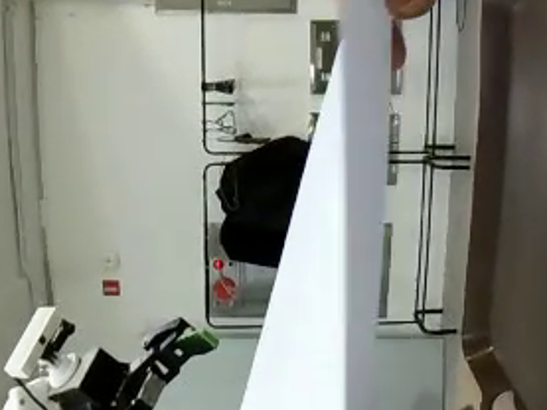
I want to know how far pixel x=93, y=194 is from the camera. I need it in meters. Somewhere near 4.422 meters.
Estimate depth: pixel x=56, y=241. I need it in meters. The depth is 4.523 meters.
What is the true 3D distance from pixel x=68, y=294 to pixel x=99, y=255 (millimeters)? About 379 millimeters.
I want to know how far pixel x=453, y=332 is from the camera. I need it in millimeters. It's about 4399 millimeters away.
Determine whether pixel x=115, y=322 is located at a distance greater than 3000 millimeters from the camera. Yes
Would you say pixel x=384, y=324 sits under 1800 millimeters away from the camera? No
